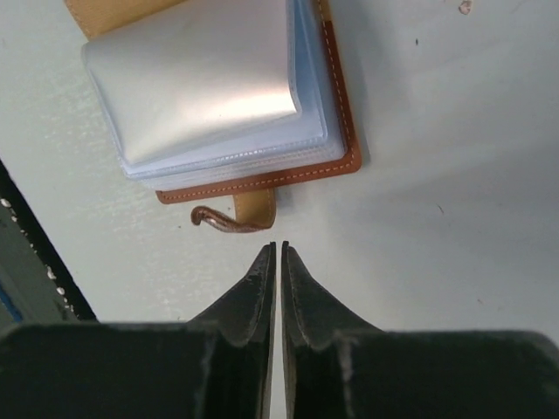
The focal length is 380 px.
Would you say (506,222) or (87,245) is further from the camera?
(87,245)

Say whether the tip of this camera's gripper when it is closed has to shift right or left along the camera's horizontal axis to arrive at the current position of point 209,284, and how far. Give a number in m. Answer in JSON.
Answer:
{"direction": "left", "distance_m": 0.039}

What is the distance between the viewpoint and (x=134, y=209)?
20.5cm

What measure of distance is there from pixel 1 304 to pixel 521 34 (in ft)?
1.14

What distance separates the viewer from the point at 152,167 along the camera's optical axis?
16.1 centimetres

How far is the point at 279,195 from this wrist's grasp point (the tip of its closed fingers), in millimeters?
34

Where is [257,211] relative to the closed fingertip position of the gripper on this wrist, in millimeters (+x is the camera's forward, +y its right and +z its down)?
(23, -10, -16)

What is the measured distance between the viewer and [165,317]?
236 mm

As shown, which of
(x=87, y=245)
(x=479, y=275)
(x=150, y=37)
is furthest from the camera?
(x=87, y=245)

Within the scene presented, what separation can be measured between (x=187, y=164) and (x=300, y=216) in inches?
2.21

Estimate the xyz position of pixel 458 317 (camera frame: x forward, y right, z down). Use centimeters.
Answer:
(17.3, 8.3, 5.0)

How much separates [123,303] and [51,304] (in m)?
0.06

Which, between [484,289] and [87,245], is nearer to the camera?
[484,289]

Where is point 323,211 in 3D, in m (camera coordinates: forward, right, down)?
(0.171, 0.020, 0.001)

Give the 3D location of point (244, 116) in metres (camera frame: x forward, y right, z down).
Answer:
(0.127, -0.012, -0.031)

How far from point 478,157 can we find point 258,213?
93mm

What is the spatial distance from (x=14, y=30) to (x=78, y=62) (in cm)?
3.7

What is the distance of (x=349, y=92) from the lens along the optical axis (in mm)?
146

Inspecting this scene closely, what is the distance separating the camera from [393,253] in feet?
0.56

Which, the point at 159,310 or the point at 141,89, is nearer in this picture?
the point at 141,89

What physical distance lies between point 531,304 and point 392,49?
122mm

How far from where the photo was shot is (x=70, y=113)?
19.1 centimetres

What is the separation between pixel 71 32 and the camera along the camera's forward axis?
17.1cm

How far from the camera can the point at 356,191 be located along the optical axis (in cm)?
16.2

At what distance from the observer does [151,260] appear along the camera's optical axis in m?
0.22

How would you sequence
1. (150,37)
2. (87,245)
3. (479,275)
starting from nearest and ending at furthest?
(150,37)
(479,275)
(87,245)

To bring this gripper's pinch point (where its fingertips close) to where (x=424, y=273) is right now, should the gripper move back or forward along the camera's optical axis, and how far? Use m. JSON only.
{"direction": "forward", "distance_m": 0.019}
